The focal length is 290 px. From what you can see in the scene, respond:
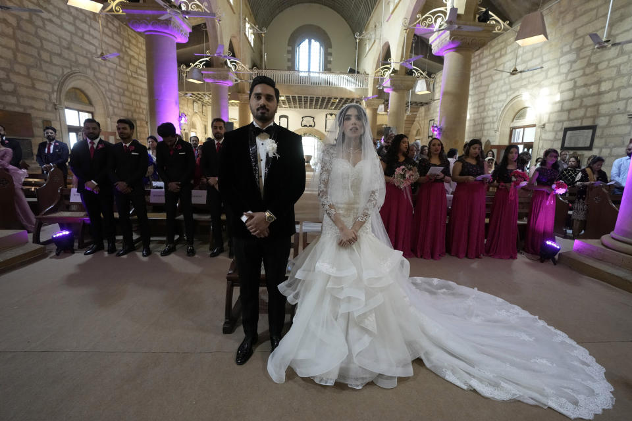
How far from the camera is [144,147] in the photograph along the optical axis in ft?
13.9

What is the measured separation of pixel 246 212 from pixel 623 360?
118 inches

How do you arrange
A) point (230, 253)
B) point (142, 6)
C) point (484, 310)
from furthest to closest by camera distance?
point (142, 6)
point (230, 253)
point (484, 310)

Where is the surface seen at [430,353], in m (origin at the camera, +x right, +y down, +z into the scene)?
(0.81, 1.01, 2.06)

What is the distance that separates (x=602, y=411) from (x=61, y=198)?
6.62m

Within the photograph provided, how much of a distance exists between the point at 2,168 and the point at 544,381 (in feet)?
24.3

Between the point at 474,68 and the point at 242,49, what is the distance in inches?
434

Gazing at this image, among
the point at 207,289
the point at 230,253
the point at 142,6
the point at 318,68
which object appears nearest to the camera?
the point at 207,289

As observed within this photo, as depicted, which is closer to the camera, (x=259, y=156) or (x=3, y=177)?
(x=259, y=156)

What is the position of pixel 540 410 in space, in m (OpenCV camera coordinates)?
(1.33, 1.19, 1.72)

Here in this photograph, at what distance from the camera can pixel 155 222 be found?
4.99 m

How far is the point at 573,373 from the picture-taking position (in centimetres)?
196

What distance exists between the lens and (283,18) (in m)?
22.2

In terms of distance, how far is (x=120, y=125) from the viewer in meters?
3.92

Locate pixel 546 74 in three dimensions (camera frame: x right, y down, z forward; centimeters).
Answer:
(735, -433, 925)

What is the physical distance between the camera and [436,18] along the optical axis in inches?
348

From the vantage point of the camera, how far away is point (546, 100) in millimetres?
9258

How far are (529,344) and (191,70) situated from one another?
1204 cm

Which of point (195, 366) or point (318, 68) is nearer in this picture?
point (195, 366)

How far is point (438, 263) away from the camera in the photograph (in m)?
4.23

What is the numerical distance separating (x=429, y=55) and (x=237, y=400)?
19024 millimetres

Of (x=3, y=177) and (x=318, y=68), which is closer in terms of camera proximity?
(x=3, y=177)

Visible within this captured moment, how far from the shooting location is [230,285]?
7.90 ft
